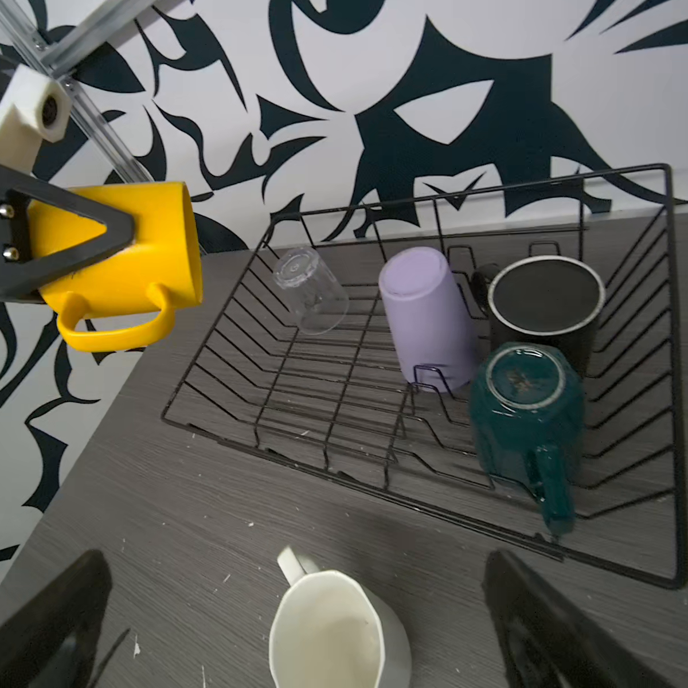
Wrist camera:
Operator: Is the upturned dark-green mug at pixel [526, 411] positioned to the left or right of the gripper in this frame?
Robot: Right.
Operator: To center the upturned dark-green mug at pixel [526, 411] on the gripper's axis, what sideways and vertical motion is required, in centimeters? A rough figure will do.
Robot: Right by 14cm, down by 6cm.
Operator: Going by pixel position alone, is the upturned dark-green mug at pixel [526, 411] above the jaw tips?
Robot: Yes.
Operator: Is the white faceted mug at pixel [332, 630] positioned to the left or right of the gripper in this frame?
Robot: Right.
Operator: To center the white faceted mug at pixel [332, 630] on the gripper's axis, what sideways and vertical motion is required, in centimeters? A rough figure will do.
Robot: Right by 2cm, down by 26cm.
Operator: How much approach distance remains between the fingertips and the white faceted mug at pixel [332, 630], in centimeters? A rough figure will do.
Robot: 13cm.
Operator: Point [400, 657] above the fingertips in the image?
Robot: No.
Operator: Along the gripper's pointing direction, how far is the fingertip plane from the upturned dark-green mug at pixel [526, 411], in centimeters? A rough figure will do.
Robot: 15cm.
